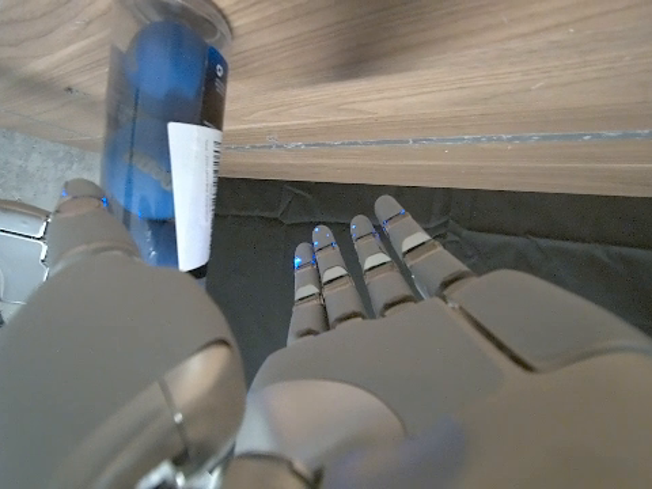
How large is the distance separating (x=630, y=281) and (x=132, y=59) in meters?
0.62

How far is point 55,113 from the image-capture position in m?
0.43

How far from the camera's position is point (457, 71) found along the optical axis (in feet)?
0.68

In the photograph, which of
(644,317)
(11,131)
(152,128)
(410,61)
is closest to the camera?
(152,128)

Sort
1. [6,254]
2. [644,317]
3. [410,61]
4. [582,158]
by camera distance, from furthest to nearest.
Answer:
[644,317] > [582,158] > [6,254] > [410,61]

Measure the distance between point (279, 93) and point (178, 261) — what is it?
17.3 cm

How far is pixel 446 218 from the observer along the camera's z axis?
576 mm

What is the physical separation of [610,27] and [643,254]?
0.43 meters

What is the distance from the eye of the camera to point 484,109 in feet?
0.84

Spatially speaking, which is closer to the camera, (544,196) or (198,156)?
(198,156)

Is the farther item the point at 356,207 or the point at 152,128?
the point at 356,207

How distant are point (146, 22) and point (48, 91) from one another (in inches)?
11.84

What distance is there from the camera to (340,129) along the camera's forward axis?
349 millimetres

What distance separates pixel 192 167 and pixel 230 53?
0.10 m

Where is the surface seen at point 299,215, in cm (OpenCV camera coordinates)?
(-6.8, -6.5, 73.9)

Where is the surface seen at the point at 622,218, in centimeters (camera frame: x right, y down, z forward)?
(41.8, -3.4, 46.1)

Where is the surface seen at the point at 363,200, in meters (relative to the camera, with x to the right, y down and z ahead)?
(0.078, -0.087, 0.662)

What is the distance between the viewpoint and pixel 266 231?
0.79 m

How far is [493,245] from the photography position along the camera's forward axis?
0.54m

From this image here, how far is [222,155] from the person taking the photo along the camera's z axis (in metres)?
0.57

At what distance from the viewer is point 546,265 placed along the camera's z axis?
500mm

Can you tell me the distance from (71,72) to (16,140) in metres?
0.57
